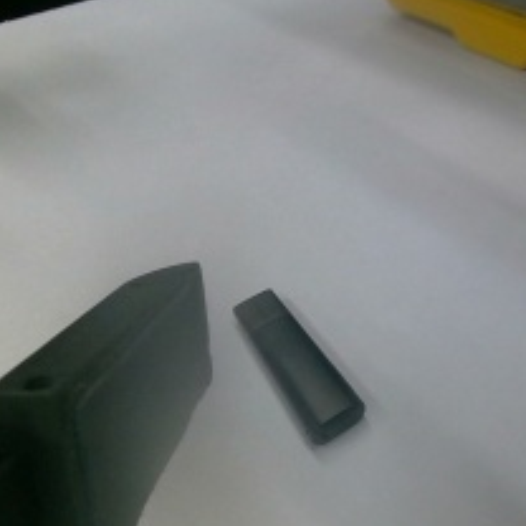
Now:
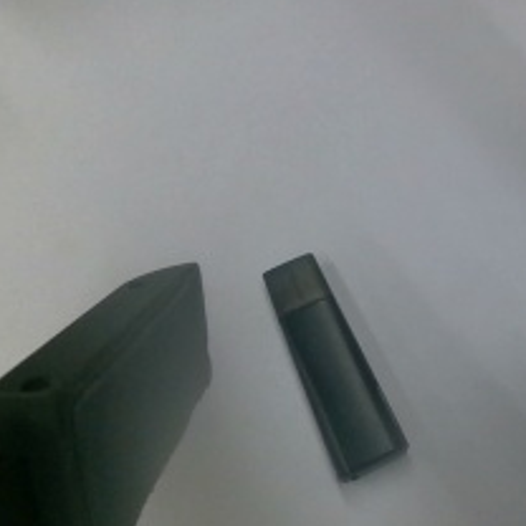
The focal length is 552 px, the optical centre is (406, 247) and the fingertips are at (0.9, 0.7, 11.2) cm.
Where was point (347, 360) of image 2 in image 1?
[308, 353]
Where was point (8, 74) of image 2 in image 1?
out of view
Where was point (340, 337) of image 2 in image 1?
[299, 340]
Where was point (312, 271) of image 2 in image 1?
[272, 300]
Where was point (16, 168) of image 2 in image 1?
[9, 271]
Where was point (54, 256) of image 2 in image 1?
[49, 328]
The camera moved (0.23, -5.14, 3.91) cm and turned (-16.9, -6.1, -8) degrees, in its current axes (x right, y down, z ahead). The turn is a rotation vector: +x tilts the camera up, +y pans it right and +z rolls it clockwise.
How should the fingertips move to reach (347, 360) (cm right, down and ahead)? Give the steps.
In image 1: (308, 353)
Lens distortion: small
With the camera's turn undone = (308, 353) rotated by (16.9, 6.1, 8) degrees = (366, 178)
Shift in y = 178 - 360 = -182 px
Pixels from centre = 178 - 247 = -69 px
Depth = (focal length · move down - pixels from centre · move ahead) / shift = (552 · (-5.14) - (-69) · 3.91) / (-182) = (-2837.28 - (-269.79)) / (-182) = -2567.49 / (-182) = 14.1 cm
Right of the camera = (x - centre x) · depth / focal length = (347 - 406) · 14.1 / 552 = -1.5 cm
Down from the camera = (y - centre y) · depth / focal length = (360 - 247) · 14.1 / 552 = 2.9 cm
Offset = (right, down, depth) - fingertips = (-1.5, 2.9, 14.1) - (0.9, 0.7, 11.2) = (-2.4, 2.2, 2.9) cm
If I closed now, would that point be between the fingertips? no
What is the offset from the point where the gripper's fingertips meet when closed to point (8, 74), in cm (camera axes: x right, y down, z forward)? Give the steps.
In image 1: out of view, so can't triangulate
Depth ≈ 21.3 cm
Right of the camera = (x - centre x) · depth / focal length = (8 - 406) · 21.3 / 552 = -15.4 cm
Down from the camera = (y - centre y) · depth / focal length = (74 - 247) · 21.3 / 552 = -6.7 cm
Offset = (right, down, depth) - fingertips = (-15.4, -6.7, 21.3) - (0.9, 0.7, 11.2) = (-16.3, -7.4, 10.1) cm
If I closed now, would that point be between the fingertips? no
